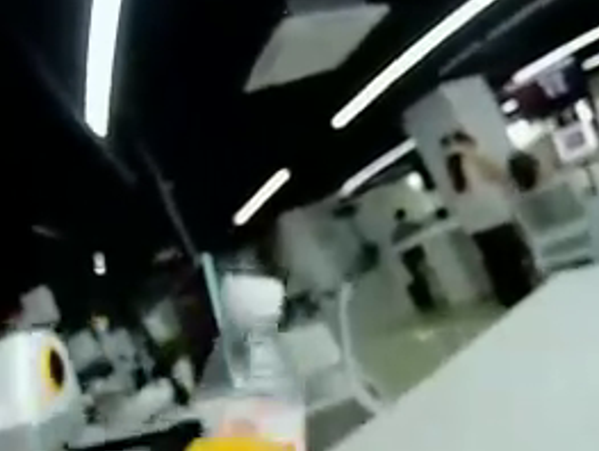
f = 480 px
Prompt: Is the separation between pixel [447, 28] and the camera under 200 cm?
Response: No

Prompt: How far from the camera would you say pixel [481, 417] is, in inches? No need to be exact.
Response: Approx. 24 in

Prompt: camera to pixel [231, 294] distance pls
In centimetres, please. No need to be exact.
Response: Approx. 26 cm

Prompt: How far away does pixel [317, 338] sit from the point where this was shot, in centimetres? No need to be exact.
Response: Approx. 221 cm

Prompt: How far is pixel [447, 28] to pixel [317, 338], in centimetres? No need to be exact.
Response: Approx. 331 cm

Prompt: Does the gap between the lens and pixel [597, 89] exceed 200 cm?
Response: Yes

